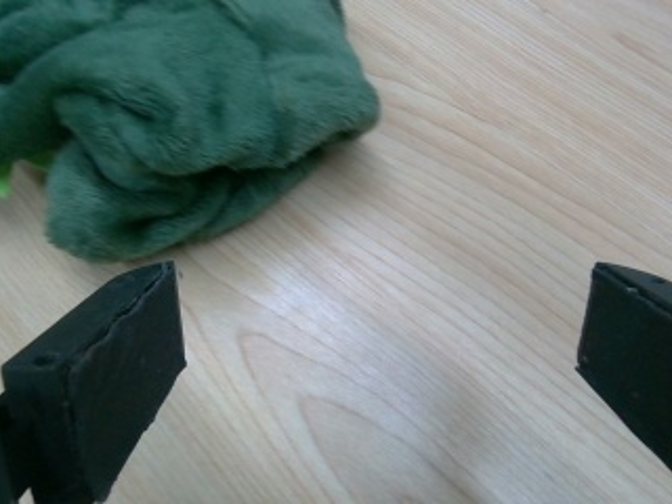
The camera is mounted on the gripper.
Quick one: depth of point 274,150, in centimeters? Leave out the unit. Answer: 13.5
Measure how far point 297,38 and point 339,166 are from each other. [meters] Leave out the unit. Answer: 0.052
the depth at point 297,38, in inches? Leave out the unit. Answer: 5.5
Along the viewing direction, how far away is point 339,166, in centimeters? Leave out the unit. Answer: 17.8
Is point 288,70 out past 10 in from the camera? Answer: nope
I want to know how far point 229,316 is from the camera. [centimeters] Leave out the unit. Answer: 14.9
